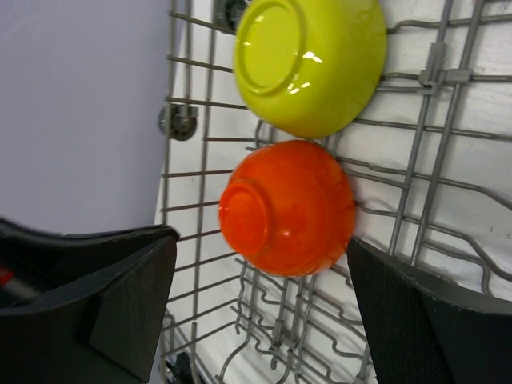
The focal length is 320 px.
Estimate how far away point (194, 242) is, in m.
0.403
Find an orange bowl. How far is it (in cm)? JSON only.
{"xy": [286, 208], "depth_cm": 19.6}
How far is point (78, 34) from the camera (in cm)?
33.6
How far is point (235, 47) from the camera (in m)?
0.209
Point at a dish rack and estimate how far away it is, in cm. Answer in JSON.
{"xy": [246, 323], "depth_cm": 33.7}
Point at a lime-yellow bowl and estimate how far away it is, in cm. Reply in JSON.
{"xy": [310, 56], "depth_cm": 17.3}
